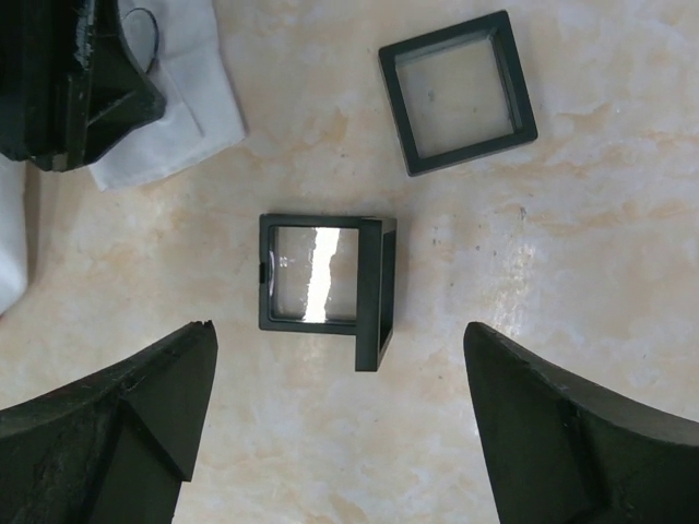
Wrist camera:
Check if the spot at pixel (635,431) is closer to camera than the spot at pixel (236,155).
Yes.
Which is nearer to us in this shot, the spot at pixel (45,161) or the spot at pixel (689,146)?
The spot at pixel (45,161).
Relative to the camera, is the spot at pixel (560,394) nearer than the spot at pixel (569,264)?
Yes.
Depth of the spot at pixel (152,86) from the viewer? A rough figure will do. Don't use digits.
Twenty-six centimetres.
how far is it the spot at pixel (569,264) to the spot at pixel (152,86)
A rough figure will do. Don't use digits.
Twenty-five centimetres.
